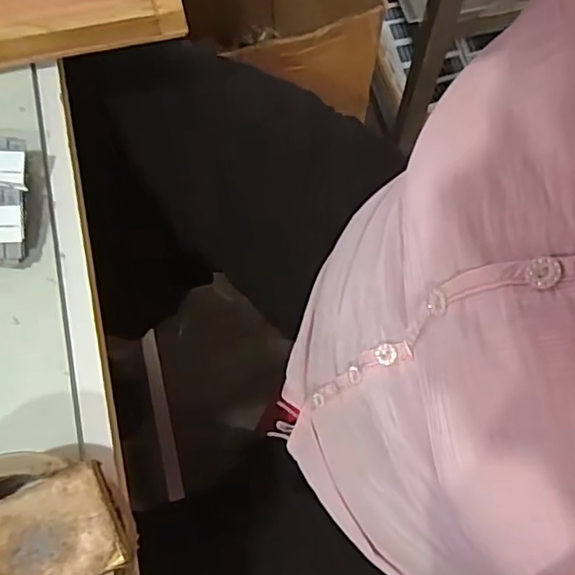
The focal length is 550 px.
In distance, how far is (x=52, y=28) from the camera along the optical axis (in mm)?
387

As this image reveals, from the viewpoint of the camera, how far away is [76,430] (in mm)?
311

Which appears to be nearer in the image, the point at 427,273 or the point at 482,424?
the point at 482,424

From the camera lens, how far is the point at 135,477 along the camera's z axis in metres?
0.692

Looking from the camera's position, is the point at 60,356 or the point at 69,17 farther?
the point at 69,17

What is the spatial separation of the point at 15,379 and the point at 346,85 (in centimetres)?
64.9

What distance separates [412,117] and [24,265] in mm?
883

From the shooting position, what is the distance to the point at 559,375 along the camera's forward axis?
0.186 meters

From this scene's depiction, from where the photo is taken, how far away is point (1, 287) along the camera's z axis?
34.1cm

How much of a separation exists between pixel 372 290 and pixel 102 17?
252mm

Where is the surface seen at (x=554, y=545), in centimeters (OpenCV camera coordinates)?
(9.8, 9.5, 18.8)

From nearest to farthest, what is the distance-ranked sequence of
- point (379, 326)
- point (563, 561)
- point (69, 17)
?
point (563, 561), point (379, 326), point (69, 17)

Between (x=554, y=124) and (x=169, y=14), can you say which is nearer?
(x=554, y=124)

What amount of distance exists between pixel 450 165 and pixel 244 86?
27.8cm

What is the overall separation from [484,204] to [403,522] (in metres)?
0.226

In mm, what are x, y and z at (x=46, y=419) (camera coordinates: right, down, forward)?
(-134, 76, 313)

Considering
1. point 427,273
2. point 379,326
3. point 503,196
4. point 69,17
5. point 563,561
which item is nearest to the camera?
point 563,561

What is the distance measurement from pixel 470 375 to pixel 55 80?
0.344 metres

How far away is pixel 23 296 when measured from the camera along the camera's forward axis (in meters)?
0.340

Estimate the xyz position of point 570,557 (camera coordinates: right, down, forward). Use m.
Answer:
(0.101, 0.097, 0.183)

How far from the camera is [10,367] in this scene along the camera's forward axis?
323 mm

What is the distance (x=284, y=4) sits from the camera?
3.630 feet

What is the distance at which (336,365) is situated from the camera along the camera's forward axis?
1.214 feet
